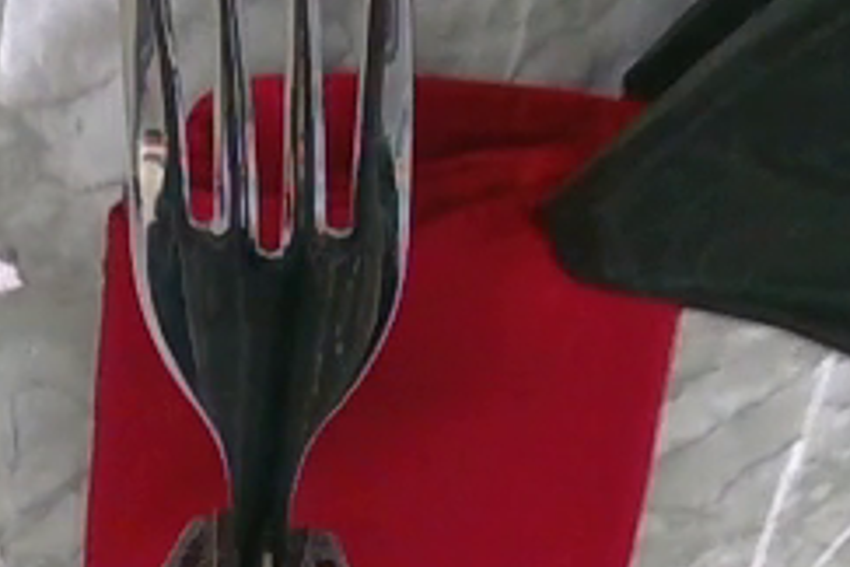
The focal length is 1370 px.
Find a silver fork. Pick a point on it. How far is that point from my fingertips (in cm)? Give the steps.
Where the fingertips would meet: at (273, 553), depth ≈ 14.9 cm
Silver fork: at (267, 320), depth ≈ 13.3 cm
Forward = object depth - fingertip depth = 13.3 - 14.9 = -1.6 cm
Right of the fingertips ≈ 0.0 cm
Down from the fingertips ≈ -2.4 cm
Distance = sqrt(forward^2 + right^2 + down^2) = sqrt((-1.6)^2 + 0.0^2 + (-2.4)^2) = 2.9 cm
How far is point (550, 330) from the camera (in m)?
0.199
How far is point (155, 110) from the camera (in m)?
0.131
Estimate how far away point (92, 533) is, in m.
0.196
